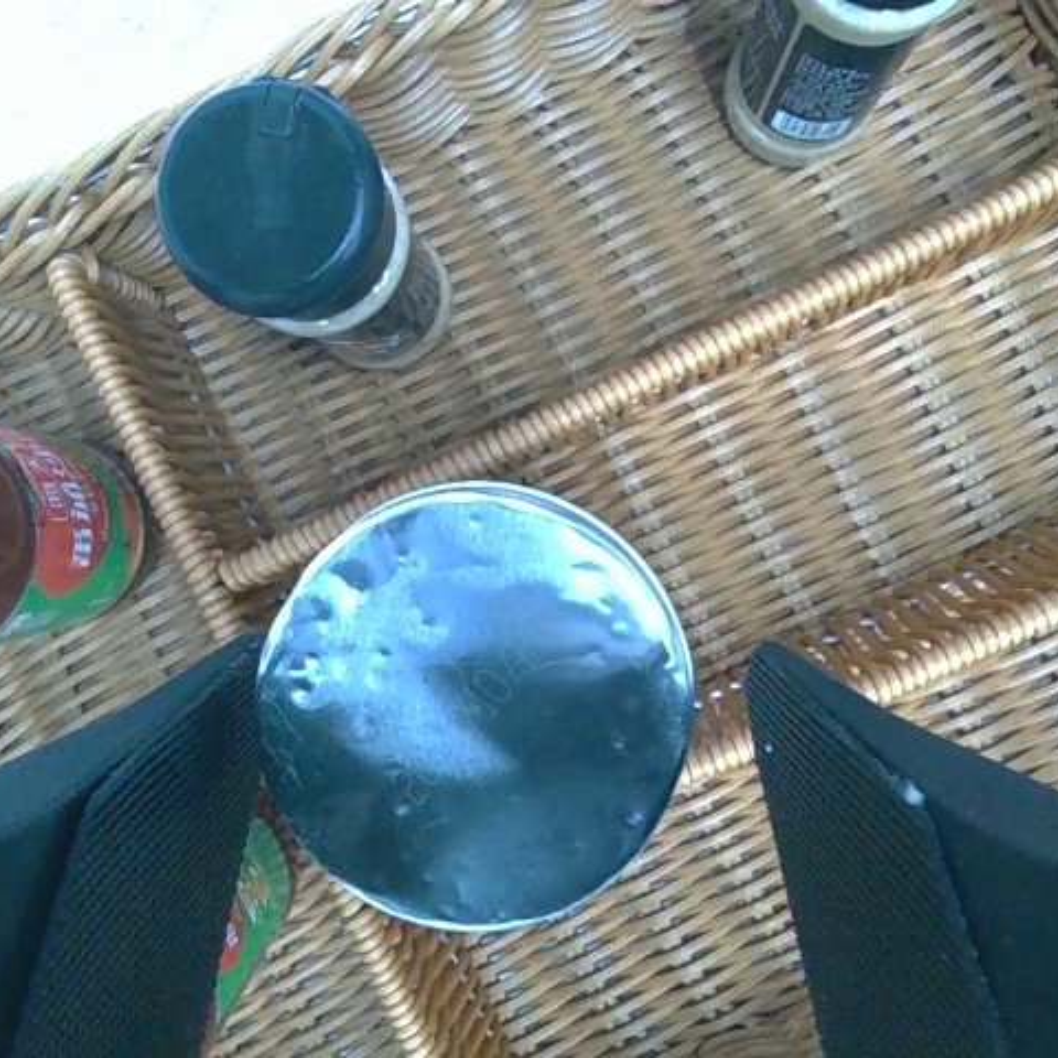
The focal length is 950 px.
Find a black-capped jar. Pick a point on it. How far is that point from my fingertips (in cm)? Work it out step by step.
Where the fingertips would meet: pixel (513, 658), depth ≈ 14.9 cm
Black-capped jar: pixel (298, 247), depth ≈ 16.6 cm
Ahead = object depth − fingertip depth = 16.6 − 14.9 = 1.7 cm
Right of the fingertips ≈ -3.8 cm
Down from the fingertips ≈ -7.0 cm
Distance = √(ahead² + right² + down²) = √(1.7² + (-3.8)² + (-7.0)²) = 8.1 cm
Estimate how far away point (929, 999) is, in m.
0.086
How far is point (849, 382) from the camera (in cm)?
26.4
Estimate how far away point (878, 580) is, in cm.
26.5
